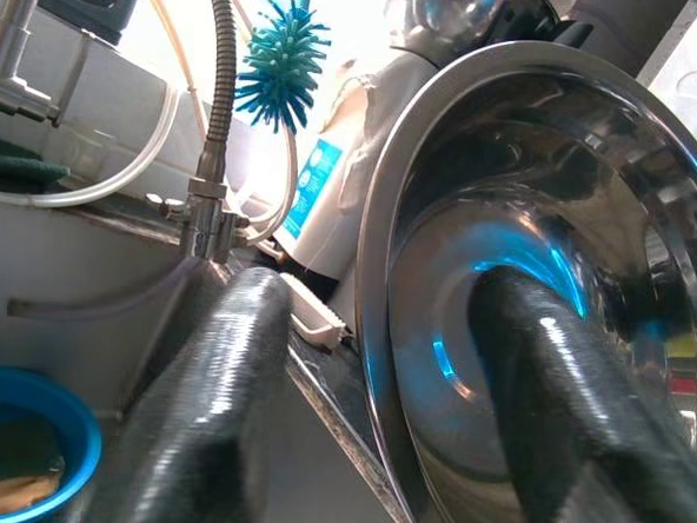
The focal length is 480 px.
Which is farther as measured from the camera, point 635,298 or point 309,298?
point 309,298

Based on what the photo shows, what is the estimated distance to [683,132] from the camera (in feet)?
0.485

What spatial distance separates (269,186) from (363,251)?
1.471 feet

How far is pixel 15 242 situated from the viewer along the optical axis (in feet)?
1.258

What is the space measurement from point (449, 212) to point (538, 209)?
0.127 feet

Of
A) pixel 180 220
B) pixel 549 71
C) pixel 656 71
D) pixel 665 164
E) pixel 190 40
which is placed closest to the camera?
pixel 549 71

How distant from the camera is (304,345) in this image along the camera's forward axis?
1.220 feet

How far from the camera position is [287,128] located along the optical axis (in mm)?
355

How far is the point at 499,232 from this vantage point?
15.5 centimetres

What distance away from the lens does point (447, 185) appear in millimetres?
140

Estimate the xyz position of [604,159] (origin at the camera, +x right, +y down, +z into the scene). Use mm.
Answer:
(86, -34, 156)

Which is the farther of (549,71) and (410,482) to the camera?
(549,71)

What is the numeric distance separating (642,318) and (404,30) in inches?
14.85

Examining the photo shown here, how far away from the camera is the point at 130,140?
435 mm

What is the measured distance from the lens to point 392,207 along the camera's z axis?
94 mm

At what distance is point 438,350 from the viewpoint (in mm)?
130

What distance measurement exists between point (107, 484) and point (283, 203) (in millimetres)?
325

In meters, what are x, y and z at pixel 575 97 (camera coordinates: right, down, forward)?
(0.067, -0.049, 0.139)

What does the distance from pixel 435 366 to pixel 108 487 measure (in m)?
0.086

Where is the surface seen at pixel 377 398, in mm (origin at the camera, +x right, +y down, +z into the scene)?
(5, 24, 82)

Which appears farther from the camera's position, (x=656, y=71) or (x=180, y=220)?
(x=656, y=71)

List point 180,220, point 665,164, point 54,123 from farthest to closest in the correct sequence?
point 54,123 > point 180,220 > point 665,164

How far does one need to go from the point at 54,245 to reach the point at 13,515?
20.7cm
